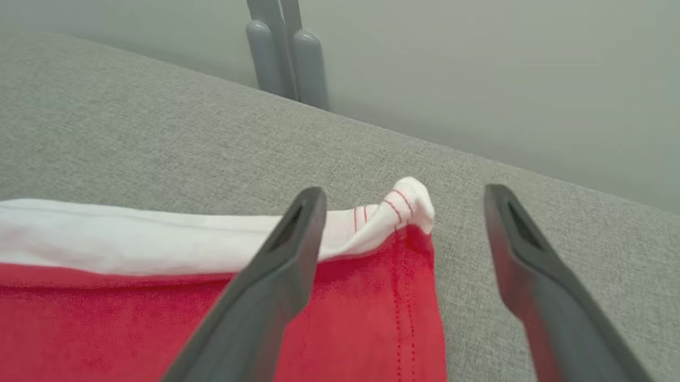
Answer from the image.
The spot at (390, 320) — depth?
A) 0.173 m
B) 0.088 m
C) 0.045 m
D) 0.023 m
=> A) 0.173 m
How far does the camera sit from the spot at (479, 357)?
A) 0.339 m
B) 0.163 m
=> B) 0.163 m
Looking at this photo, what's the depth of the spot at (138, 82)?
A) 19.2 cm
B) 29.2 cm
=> B) 29.2 cm
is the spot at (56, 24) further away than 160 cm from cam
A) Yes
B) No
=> B) No
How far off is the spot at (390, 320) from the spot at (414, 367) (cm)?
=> 2.1 cm
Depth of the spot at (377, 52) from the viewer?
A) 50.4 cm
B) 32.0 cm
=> A) 50.4 cm
